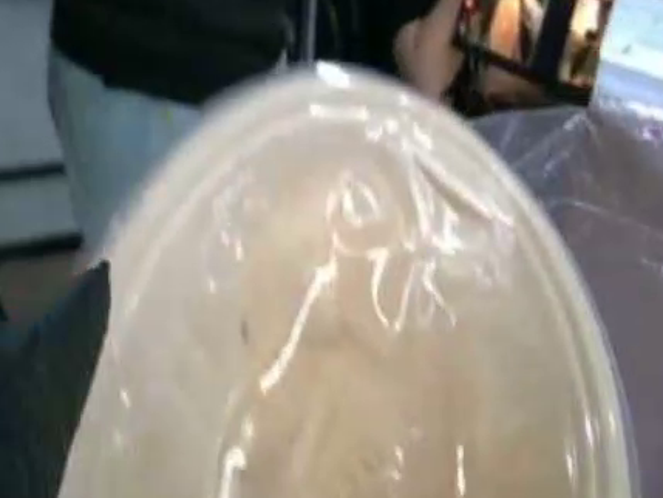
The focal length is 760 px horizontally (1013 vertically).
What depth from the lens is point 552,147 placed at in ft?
1.120

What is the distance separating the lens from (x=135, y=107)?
98.8cm

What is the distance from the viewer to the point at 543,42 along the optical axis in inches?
56.41

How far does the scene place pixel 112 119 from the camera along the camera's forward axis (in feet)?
3.251

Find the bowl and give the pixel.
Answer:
(340,466)

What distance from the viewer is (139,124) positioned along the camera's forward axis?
0.990 meters

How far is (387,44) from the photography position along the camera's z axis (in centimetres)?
179.9

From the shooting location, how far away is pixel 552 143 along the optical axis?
341 mm

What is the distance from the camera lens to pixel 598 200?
1.086 feet
